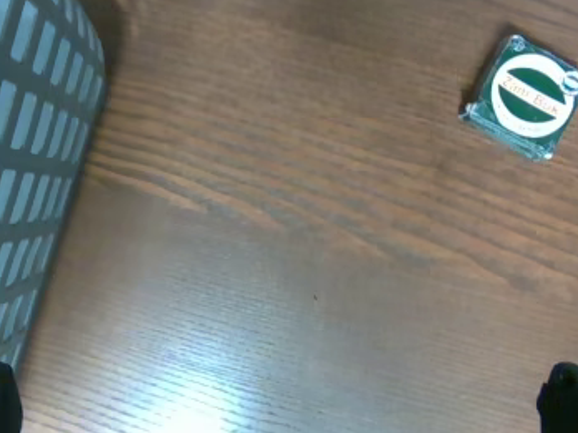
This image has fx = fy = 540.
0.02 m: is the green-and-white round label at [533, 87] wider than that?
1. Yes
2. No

1

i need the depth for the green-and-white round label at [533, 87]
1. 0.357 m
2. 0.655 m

1

